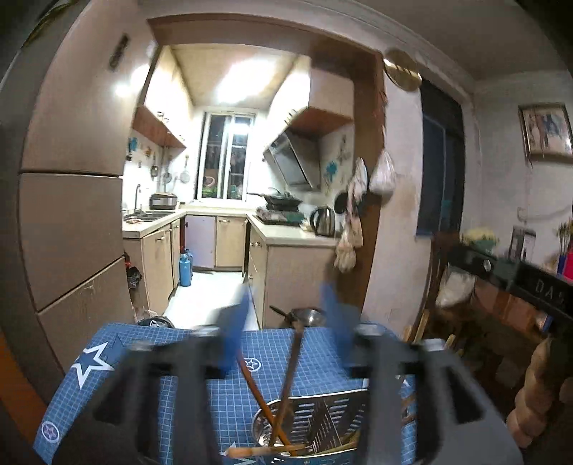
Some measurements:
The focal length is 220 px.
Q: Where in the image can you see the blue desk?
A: x=155, y=335
